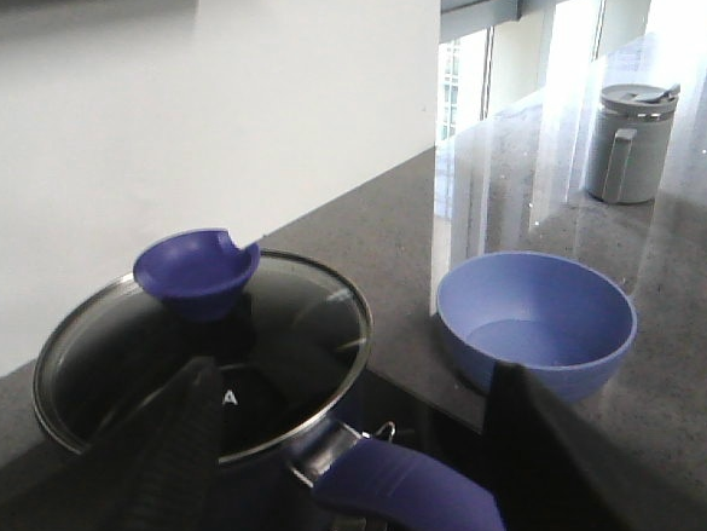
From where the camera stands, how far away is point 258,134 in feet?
2.061

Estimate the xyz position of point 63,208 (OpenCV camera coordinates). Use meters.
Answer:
(-0.240, -0.047, 0.496)

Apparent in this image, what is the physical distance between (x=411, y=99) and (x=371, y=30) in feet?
0.450

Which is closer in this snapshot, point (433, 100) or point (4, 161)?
point (4, 161)

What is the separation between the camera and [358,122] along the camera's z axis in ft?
2.456

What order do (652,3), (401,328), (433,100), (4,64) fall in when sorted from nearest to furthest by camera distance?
(4,64), (401,328), (433,100), (652,3)

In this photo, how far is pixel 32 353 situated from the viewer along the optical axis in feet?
1.719

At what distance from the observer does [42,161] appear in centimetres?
47.1

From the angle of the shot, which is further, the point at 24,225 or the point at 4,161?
the point at 24,225

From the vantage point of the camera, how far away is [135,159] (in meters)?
0.530

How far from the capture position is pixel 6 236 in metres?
0.471

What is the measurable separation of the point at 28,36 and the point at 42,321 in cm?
23.3

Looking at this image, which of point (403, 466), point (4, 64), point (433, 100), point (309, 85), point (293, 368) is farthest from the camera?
point (433, 100)

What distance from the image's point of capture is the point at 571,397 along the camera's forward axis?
0.429 metres

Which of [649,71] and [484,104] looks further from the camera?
[484,104]

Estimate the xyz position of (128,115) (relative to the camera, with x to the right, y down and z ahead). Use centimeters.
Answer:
(-19.3, -12.9, 51.1)

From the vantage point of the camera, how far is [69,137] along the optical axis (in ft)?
1.573

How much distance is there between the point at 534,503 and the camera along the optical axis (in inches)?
3.53

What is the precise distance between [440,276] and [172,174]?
11.16 inches

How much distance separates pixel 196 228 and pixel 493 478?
0.541 meters

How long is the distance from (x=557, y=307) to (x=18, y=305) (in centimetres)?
45.3

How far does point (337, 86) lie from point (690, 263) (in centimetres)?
42.8

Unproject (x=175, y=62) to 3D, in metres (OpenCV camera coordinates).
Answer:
(-0.159, -0.182, 0.528)
